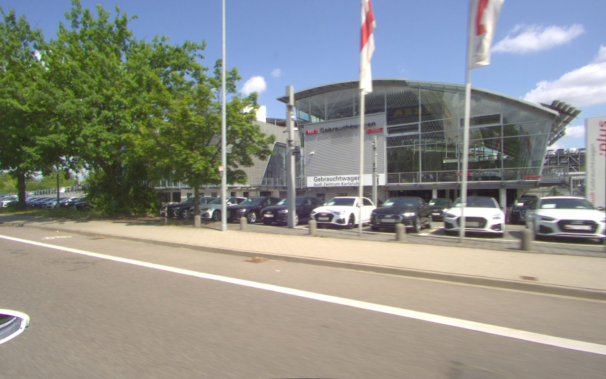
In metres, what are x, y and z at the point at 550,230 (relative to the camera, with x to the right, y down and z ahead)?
(7.31, 0.99, 9.15)

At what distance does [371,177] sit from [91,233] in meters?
21.5

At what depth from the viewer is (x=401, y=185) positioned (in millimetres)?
26556

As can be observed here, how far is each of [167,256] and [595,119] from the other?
1630cm

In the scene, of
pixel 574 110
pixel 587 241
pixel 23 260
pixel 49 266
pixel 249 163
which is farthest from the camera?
pixel 574 110

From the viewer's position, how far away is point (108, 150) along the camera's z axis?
53.4 feet

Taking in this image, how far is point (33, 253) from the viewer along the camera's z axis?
27.6ft

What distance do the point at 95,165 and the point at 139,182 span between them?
278cm

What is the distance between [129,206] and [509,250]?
20549 millimetres

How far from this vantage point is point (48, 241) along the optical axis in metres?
10.6

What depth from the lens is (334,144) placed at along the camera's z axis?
3105 cm

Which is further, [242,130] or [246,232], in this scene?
[242,130]

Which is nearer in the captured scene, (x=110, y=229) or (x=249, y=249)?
(x=249, y=249)

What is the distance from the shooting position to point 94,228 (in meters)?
13.4

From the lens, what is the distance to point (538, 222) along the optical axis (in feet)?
31.4

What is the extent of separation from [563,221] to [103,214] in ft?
71.9

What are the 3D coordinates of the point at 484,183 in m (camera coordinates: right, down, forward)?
(13.65, -0.81, 23.33)

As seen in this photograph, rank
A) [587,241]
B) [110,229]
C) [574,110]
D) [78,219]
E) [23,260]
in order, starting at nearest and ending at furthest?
[23,260]
[587,241]
[110,229]
[78,219]
[574,110]

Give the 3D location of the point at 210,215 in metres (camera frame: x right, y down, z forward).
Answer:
(-5.14, 1.08, 17.23)

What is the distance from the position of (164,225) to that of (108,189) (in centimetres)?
858

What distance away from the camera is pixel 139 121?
17.8 m

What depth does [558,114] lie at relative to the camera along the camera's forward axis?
2107 cm

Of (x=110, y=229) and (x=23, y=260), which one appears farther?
(x=110, y=229)
